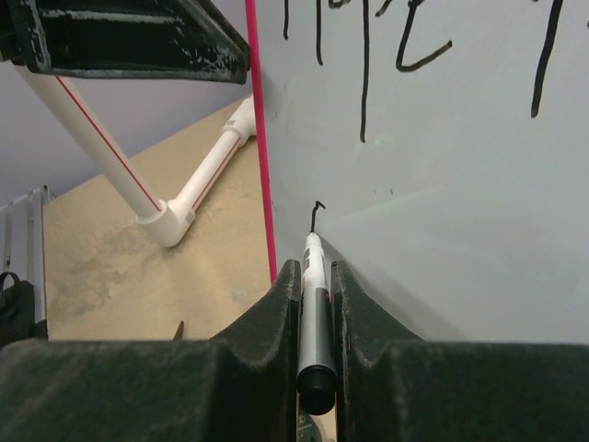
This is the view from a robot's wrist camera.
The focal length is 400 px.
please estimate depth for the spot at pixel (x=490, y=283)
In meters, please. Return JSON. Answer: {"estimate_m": 0.162}
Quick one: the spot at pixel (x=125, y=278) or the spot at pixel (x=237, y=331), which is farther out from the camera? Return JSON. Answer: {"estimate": "spot at pixel (x=125, y=278)"}
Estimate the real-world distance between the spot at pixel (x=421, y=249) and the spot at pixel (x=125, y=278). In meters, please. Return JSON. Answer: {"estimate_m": 0.344}
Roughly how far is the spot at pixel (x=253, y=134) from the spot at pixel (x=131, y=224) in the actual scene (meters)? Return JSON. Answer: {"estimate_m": 0.189}
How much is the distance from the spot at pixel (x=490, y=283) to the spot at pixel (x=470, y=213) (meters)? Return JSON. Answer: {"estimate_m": 0.032}
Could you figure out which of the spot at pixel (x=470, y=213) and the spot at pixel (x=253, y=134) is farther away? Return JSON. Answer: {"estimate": "spot at pixel (x=253, y=134)"}
